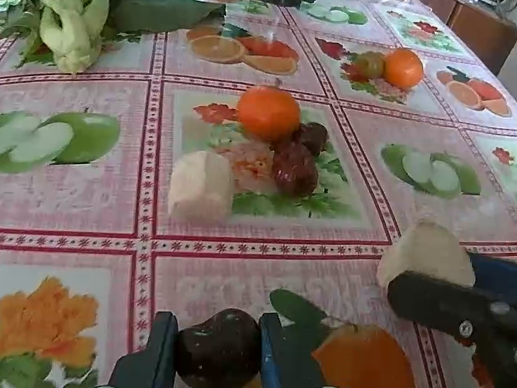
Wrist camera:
Suppose the fingers open to 0.7 in. Is the small orange at (268, 111) narrow enough to slip between them? no
i need to know: does the small orange at (268, 111) go farther from the camera or closer to the camera when it's moved to the dark heart-shaped plum at (216, 354)? closer
In the image, to move the small orange at (268, 111) to the dark heart-shaped plum at (216, 354), is the direction down or up? down
